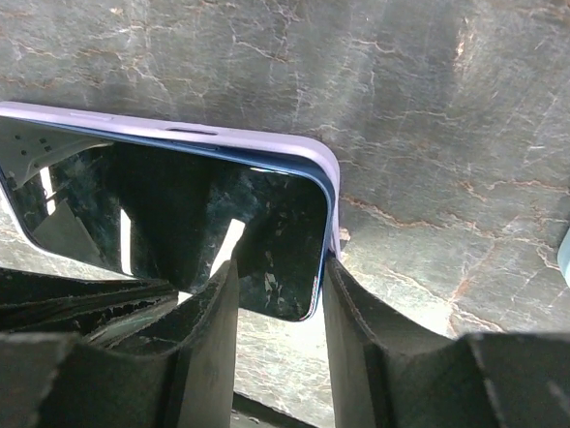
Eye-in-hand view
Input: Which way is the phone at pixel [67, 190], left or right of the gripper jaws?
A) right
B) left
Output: B) left
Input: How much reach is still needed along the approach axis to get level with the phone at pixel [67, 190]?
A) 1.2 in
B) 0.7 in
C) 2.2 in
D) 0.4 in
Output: A) 1.2 in
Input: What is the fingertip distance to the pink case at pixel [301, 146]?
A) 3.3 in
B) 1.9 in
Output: B) 1.9 in
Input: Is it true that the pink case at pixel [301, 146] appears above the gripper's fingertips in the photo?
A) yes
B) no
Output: A) yes
